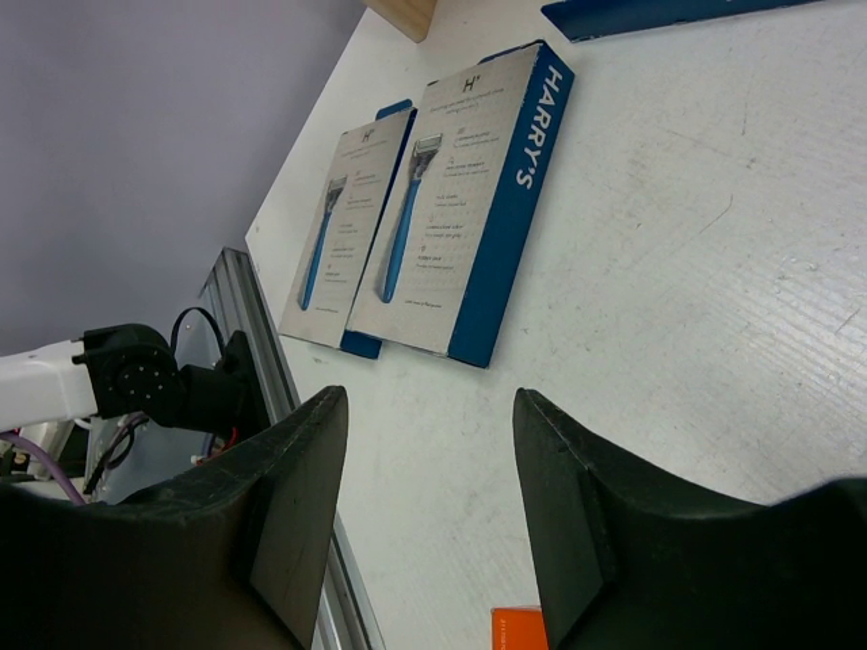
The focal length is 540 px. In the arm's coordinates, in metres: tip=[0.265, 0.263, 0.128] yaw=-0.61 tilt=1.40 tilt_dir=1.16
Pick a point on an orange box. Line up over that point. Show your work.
Orange box: pixel (519, 626)
Where the gripper would land: (644, 453)
Gap right in the image ≈ -0.034 m
Gap up in the image ≈ -0.064 m
Image right, in the arm's axes = (cos(yaw), sin(yaw)) = (cos(-0.61), sin(-0.61)) = (0.820, -0.573)
Image up, in the arm's axes = (-sin(yaw), cos(yaw)) = (0.573, 0.820)
Move = gap right × image right + gap up × image up = -0.034 × (0.820, -0.573) + (-0.064) × (0.573, 0.820) = (-0.065, -0.033) m
Goal = tip + move = (0.265, 0.263) + (-0.065, -0.033) = (0.200, 0.230) m
Distance to move = √((-0.065)² + (-0.033)²) = 0.073 m
Lined up to begin with (within 0.02 m)? 0.073 ≥ 0.02, so no
